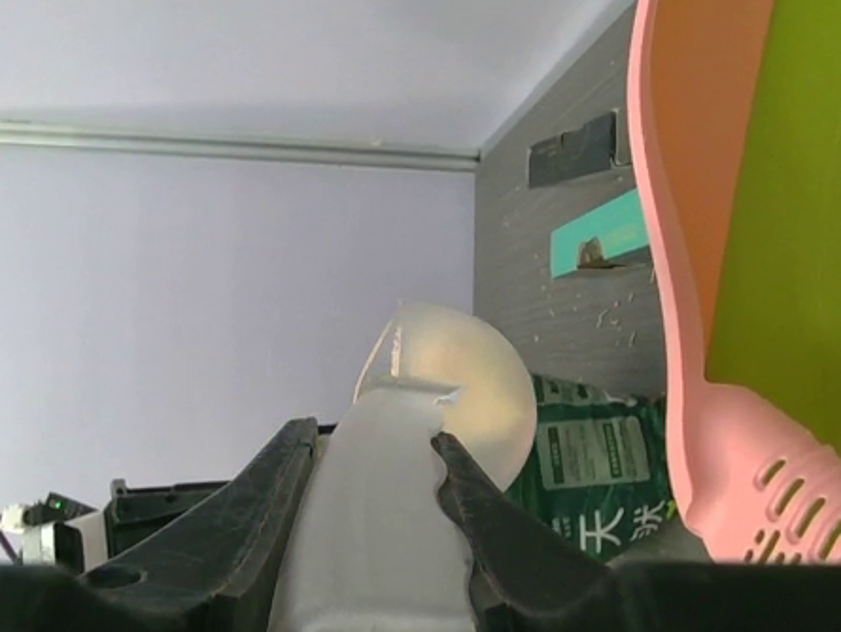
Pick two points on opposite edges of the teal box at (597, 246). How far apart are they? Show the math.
Real size: about 4.4 cm
Opposite edges: (591, 210), (601, 268)
Size in pixels = sqrt((601 - 591)^2 + (268 - 210)^2) = 59 px
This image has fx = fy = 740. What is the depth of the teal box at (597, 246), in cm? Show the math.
Distance = focal length * real size / size in pixels = 740 * 4.4 / 59 = 55.2 cm
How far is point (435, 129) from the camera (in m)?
1.048
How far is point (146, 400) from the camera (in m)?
1.078
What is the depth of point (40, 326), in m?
1.056
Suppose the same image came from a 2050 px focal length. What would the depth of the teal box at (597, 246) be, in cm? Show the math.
Distance = focal length * real size / size in pixels = 2050 * 4.4 / 59 = 152.9 cm
